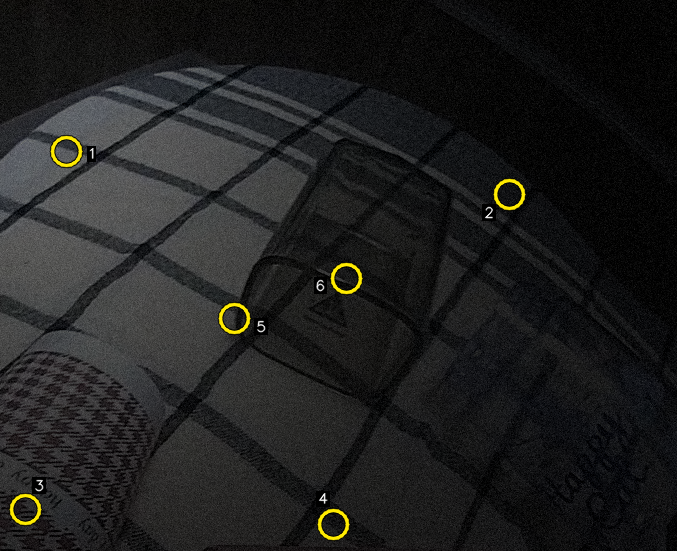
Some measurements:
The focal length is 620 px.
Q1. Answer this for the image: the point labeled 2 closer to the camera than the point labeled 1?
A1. no

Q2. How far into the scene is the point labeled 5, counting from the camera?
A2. approximately 25.5 cm

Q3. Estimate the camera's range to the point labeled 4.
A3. approximately 21.2 cm

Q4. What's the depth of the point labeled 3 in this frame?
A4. approximately 12.4 cm

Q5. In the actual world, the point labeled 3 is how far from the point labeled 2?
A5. approximately 33.7 cm

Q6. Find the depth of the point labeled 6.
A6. approximately 20.9 cm

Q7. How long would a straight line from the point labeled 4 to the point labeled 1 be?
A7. approximately 22.2 cm

